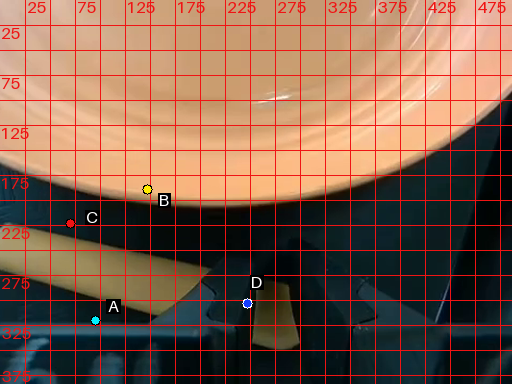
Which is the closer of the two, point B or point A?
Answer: point B
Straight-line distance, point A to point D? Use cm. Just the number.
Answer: 6.2
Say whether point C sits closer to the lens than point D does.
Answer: No.
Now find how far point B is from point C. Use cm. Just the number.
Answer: 4.4
